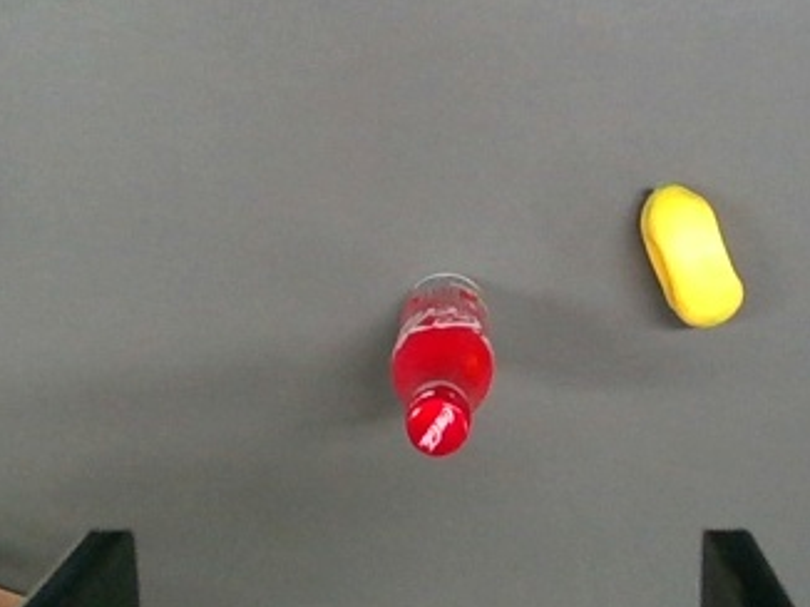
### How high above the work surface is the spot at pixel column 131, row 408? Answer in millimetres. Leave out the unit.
0

